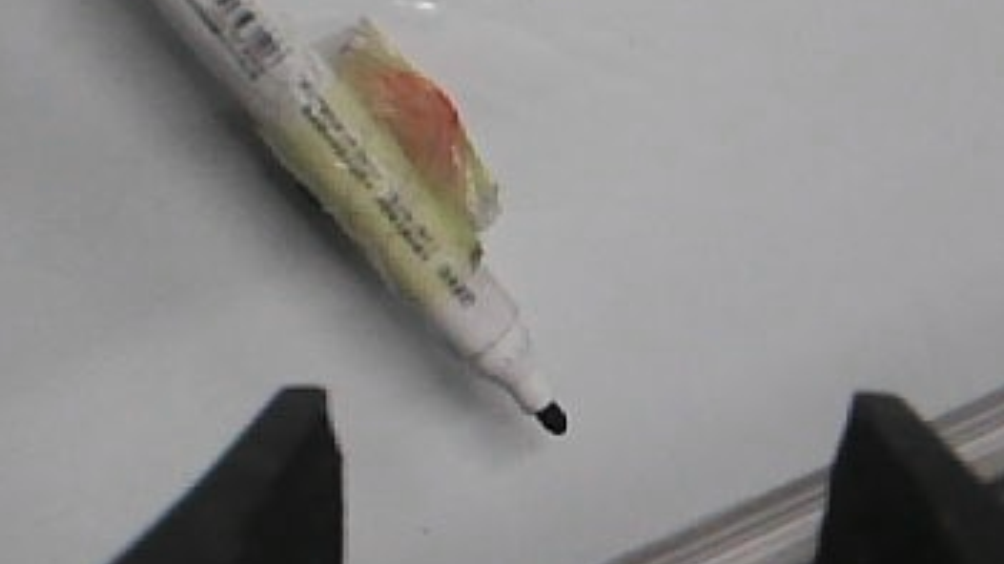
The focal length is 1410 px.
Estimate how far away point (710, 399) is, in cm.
29.8
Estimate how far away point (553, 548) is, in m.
0.295
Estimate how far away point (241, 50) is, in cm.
23.5
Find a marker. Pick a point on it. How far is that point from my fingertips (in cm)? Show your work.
Where the fingertips would meet: pixel (580, 490), depth ≈ 11.6 cm
Marker: pixel (313, 118), depth ≈ 23.9 cm
Forward = object depth - fingertip depth = 23.9 - 11.6 = 12.3 cm
Right of the fingertips ≈ -4.6 cm
Down from the fingertips ≈ -2.8 cm
Distance = √(forward² + right² + down²) = √(12.3² + (-4.6)² + (-2.8)²) = 13.4 cm
